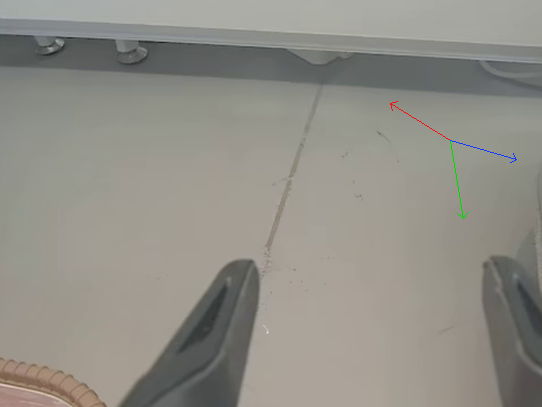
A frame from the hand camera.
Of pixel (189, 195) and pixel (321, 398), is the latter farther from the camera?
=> No
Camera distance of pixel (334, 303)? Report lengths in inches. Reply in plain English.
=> Approximately 18.1 in.
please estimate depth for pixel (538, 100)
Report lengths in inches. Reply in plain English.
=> That's 23.6 in.
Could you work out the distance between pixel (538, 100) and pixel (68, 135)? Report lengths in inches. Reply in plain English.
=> About 20.9 in, straight-line.
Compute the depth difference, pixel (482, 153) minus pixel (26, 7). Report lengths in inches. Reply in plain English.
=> Around -4.5 in, I think.
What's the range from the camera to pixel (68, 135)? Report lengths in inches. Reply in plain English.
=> Maybe 25.5 in.
